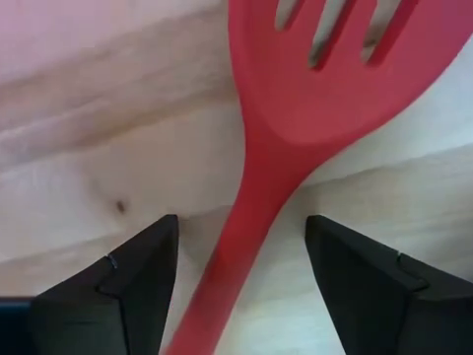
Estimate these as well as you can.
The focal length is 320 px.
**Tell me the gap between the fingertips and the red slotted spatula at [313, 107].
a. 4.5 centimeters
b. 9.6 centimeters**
a.

